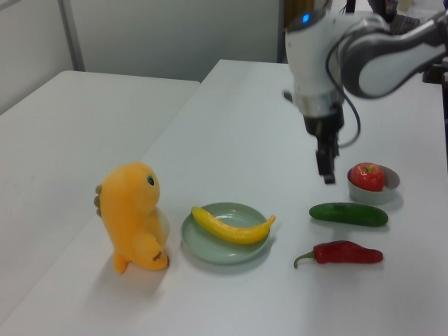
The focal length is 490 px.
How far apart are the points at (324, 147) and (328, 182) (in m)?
0.09
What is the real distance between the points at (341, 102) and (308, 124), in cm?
7.4
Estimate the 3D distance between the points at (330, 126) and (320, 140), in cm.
3.8
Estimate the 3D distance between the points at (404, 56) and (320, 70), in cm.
14.5
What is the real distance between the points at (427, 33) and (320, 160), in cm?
29.8
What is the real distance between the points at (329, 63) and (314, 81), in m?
0.04
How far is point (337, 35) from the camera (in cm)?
83.2
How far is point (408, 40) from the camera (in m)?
0.74
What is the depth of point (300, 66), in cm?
85.3
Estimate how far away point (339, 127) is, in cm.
94.3
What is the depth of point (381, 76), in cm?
75.5
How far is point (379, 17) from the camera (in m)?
0.84
